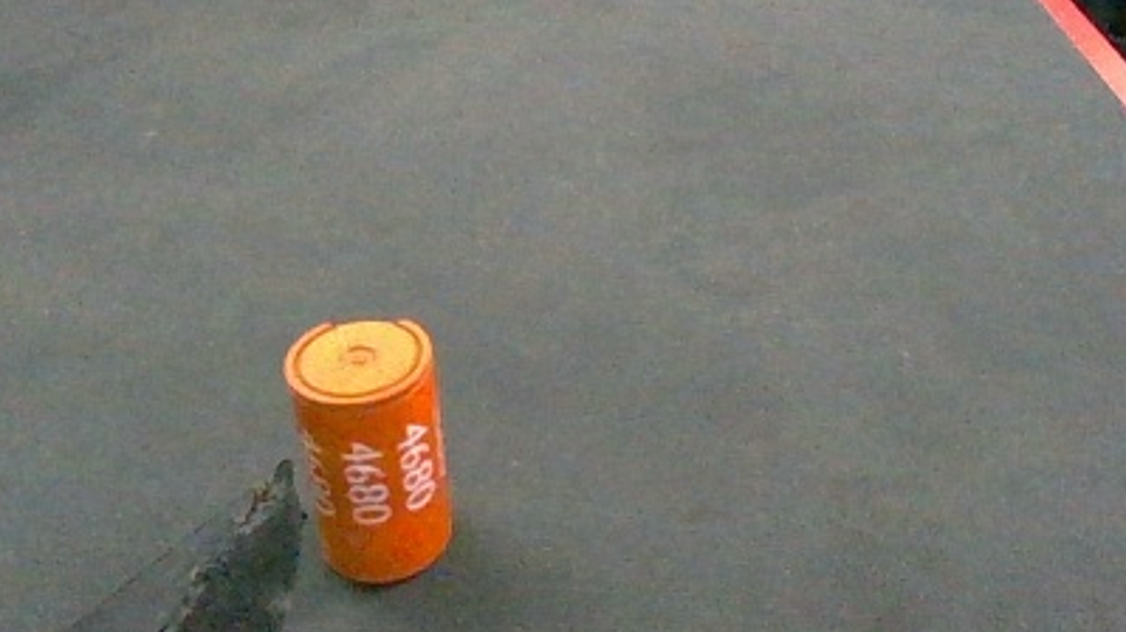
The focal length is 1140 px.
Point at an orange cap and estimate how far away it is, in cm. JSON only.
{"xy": [373, 447], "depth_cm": 34.9}
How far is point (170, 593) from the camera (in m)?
0.083
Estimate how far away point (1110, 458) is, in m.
0.447
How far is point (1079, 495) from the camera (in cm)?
42.8
